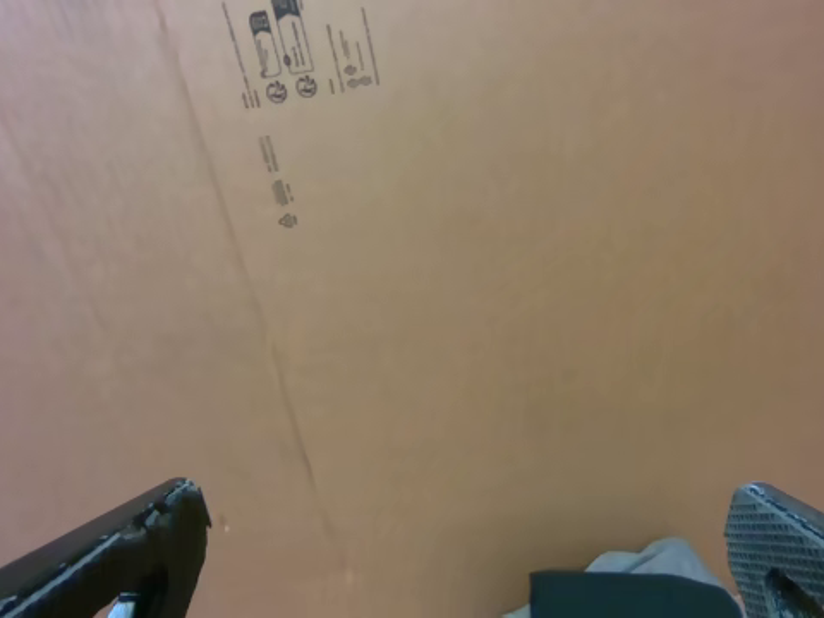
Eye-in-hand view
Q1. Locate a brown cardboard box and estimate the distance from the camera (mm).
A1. (574, 242), 511 millimeters

